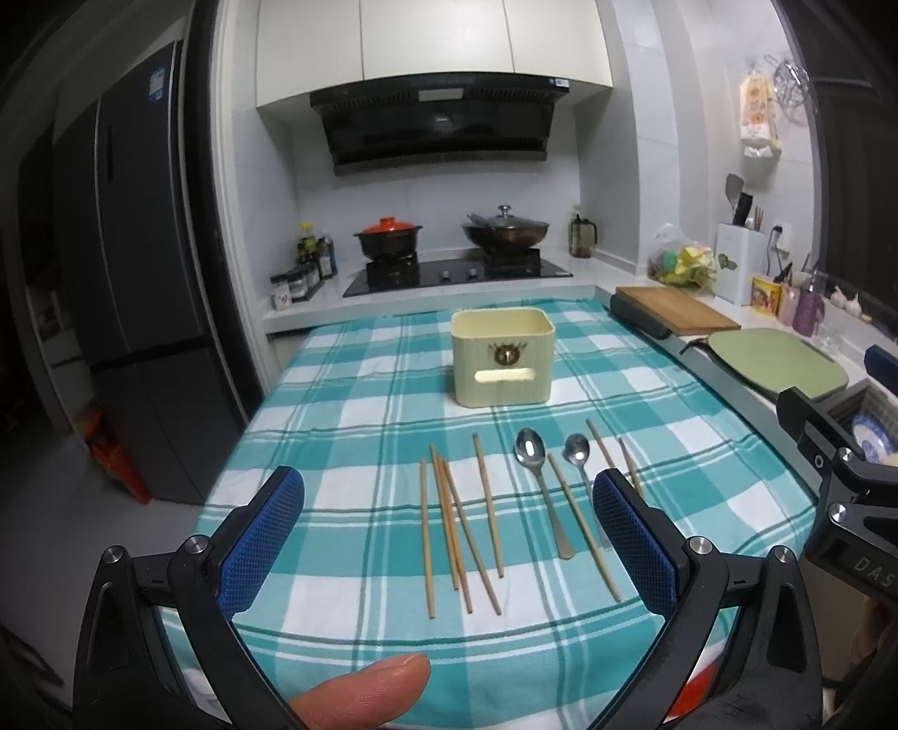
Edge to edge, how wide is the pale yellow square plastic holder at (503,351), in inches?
Edge to edge, the pale yellow square plastic holder at (503,351) spans 6.0 in.
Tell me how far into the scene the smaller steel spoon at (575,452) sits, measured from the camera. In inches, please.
Seen from the camera, the smaller steel spoon at (575,452) lies at a depth of 16.7 in.
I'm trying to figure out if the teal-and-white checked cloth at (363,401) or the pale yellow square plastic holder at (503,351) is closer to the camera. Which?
Of the teal-and-white checked cloth at (363,401) and the pale yellow square plastic holder at (503,351), nearest the camera position is the pale yellow square plastic holder.
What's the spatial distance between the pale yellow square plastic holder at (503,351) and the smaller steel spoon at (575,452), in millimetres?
The real-world distance between the pale yellow square plastic holder at (503,351) and the smaller steel spoon at (575,452) is approximately 181 mm.
